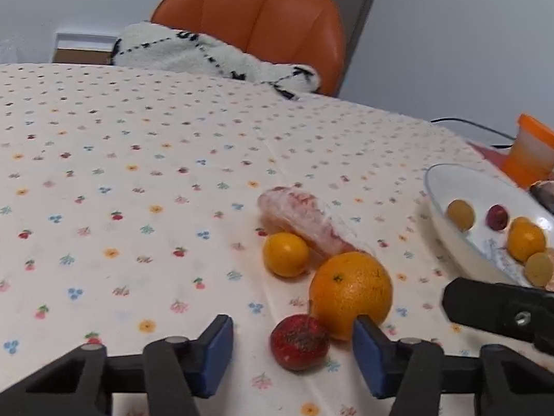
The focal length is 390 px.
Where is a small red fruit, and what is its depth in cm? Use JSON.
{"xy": [300, 342], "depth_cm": 15.9}
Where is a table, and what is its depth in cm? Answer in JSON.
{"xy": [39, 197], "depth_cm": 19.6}
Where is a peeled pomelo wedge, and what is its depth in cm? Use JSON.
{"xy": [307, 225], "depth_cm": 20.2}
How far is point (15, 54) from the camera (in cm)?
105.0
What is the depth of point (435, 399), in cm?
7.2
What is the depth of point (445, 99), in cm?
123.8
